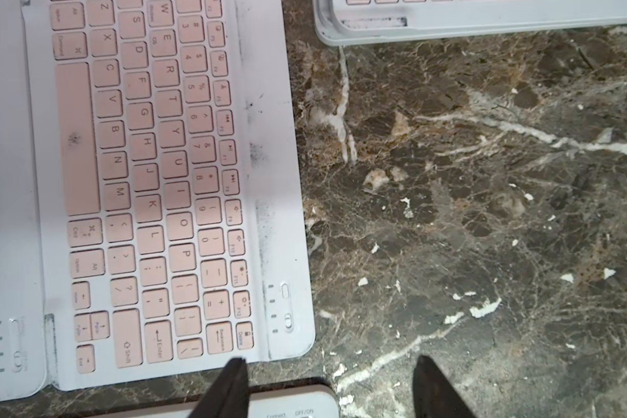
* **fingertips to the pink keypad located at [164, 147]:** Left 99 mm; up 11 mm; forward 131 mm
